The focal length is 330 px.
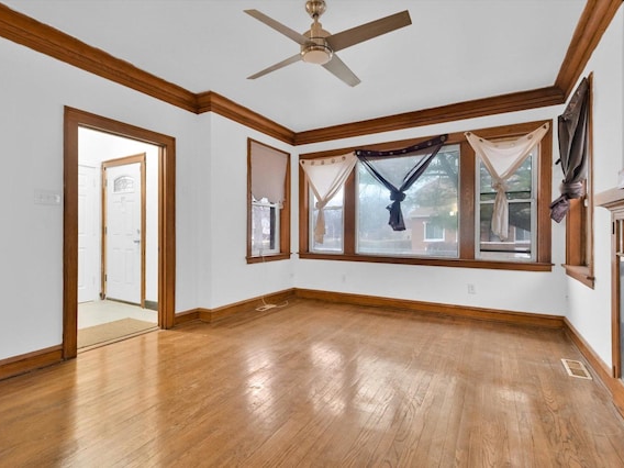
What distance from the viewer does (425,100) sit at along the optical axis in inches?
162

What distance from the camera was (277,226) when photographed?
5.39 metres

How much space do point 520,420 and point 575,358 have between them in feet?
4.68

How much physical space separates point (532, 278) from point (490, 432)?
105 inches

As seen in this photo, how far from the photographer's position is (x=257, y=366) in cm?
268

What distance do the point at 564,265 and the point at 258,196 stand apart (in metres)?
3.88

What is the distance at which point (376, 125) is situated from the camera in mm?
4833

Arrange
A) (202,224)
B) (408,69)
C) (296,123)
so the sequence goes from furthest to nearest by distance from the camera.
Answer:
1. (296,123)
2. (202,224)
3. (408,69)

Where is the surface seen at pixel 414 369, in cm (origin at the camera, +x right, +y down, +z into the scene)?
(82, 109, 264)

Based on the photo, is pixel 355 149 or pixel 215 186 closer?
pixel 215 186

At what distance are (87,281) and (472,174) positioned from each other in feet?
19.1

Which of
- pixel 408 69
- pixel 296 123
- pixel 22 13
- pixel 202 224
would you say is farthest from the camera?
pixel 296 123

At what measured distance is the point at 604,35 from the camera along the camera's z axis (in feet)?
8.15

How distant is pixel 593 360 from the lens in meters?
2.64

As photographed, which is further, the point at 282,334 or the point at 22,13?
the point at 282,334

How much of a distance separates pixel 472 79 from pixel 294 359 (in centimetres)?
341

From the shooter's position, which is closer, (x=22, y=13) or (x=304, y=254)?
(x=22, y=13)

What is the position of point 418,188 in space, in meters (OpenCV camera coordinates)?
(1.49, -0.64, 4.63)

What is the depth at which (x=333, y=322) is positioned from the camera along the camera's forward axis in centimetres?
401

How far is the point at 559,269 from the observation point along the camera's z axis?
3757 millimetres

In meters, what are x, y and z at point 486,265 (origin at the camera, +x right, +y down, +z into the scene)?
(2.17, 0.39, 4.12)

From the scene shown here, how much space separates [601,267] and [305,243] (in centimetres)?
374

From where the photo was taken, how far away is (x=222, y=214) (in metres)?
4.14
